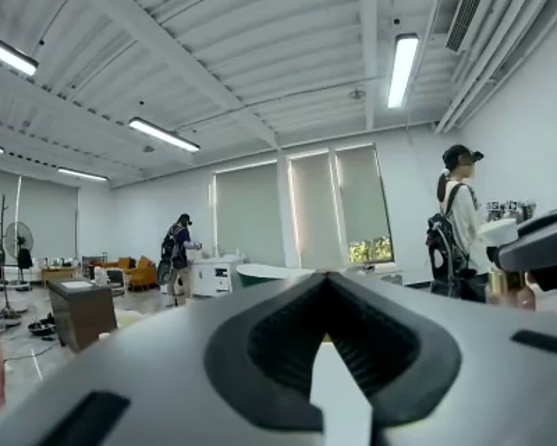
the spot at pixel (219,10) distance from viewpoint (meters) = 1.13
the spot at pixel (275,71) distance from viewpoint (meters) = 1.91
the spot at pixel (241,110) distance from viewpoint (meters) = 2.55
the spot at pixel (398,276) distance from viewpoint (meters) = 2.91
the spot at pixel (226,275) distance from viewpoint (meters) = 3.76
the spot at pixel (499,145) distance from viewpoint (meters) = 1.70
